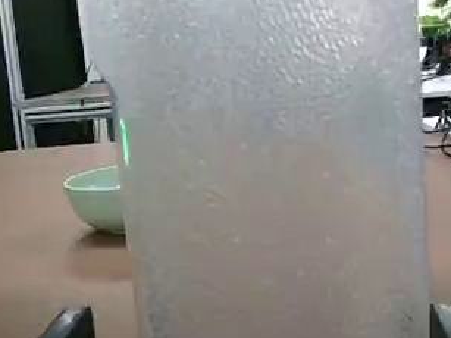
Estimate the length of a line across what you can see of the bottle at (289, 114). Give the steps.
Physical size ~ 7.2 cm
Opposite edges: (119, 124), (419, 108)
Size in pixels = sqrt((419 - 119)**2 + (124 - 108)**2) = 300 px
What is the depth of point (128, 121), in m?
0.13
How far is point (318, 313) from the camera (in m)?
0.13
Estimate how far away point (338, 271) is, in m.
0.13
